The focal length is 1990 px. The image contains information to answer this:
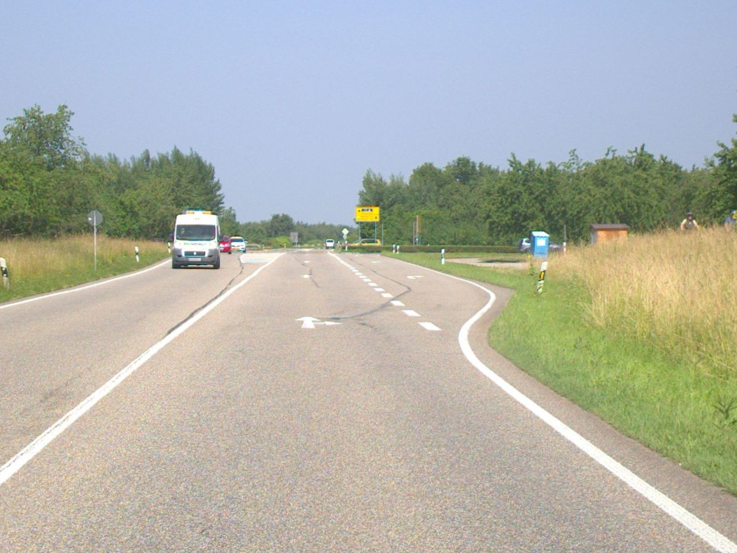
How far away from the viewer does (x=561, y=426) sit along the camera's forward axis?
16.3 m

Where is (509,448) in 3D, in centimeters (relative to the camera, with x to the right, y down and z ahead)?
(103, 125, 1451)

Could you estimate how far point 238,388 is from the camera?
19.5 m

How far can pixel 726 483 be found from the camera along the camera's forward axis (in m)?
12.4

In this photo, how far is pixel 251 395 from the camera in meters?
18.9

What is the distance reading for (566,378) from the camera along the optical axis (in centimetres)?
2122

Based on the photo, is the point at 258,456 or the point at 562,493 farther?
the point at 258,456

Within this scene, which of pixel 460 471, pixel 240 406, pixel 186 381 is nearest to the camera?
pixel 460 471

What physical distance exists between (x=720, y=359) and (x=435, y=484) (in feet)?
41.3

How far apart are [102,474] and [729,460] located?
408 centimetres

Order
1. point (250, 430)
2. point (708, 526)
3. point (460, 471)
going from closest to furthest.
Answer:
point (708, 526) < point (460, 471) < point (250, 430)

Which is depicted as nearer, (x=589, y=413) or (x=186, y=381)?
(x=589, y=413)

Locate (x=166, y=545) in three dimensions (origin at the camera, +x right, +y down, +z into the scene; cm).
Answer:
(-100, 133, 985)

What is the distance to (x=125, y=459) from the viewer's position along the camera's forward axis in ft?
44.2

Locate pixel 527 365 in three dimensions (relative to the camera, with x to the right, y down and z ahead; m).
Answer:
(1.91, 1.06, 23.97)

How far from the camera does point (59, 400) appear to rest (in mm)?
17781

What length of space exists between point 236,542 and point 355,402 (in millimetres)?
8344

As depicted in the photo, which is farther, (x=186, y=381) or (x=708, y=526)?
(x=186, y=381)

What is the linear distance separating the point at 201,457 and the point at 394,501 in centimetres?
253

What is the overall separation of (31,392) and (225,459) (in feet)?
17.6

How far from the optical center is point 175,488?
11984 millimetres

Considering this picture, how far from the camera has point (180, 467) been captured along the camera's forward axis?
13133 mm

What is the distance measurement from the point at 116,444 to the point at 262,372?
752 centimetres
